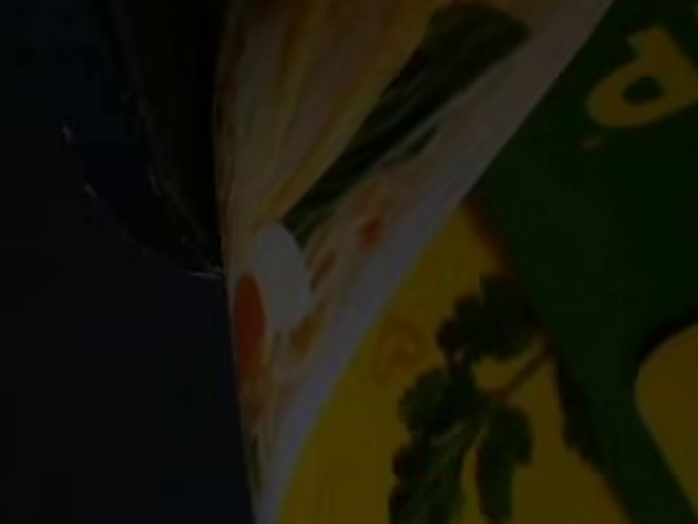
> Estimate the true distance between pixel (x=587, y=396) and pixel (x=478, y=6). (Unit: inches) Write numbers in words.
One inch
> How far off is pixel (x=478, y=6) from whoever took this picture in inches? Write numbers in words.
Three inches
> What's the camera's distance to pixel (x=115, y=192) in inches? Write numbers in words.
Three inches
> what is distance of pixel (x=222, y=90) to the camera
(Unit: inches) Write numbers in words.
Three inches
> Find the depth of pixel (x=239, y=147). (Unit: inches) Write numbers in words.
Three inches
